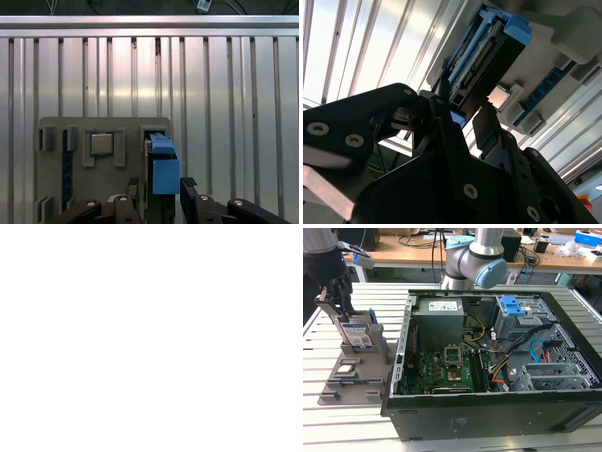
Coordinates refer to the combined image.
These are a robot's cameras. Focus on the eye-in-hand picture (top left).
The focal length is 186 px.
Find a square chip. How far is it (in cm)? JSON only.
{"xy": [101, 143], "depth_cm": 28.2}
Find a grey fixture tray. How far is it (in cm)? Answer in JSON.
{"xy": [51, 126], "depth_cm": 28.4}
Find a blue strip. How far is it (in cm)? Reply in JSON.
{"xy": [66, 163], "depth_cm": 27.2}
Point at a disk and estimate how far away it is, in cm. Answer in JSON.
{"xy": [164, 163], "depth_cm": 14.1}
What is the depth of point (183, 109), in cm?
30.6
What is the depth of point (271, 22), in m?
0.310
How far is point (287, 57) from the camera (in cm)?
31.2
